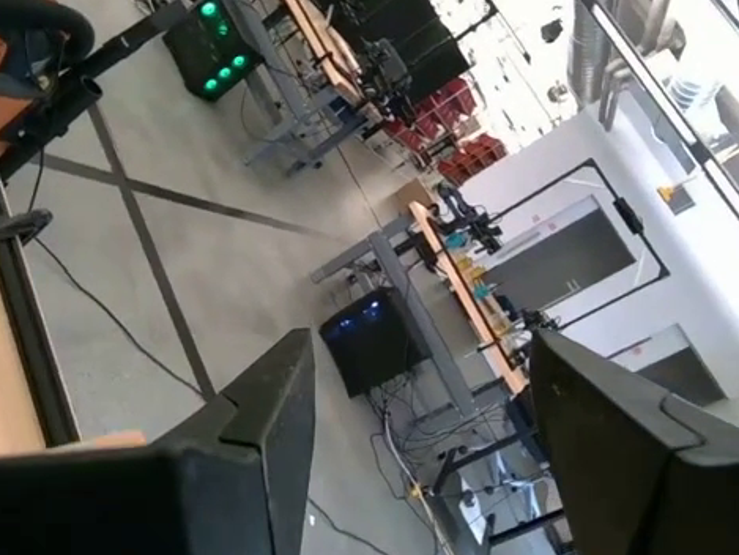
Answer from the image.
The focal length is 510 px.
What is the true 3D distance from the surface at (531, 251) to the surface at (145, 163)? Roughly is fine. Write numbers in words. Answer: Two hundred fifty-three centimetres.
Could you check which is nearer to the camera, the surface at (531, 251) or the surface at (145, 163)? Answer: The surface at (145, 163).
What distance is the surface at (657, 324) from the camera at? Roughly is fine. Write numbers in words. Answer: Three hundred eighty-three centimetres.
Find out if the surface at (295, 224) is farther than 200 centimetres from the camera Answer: Yes.
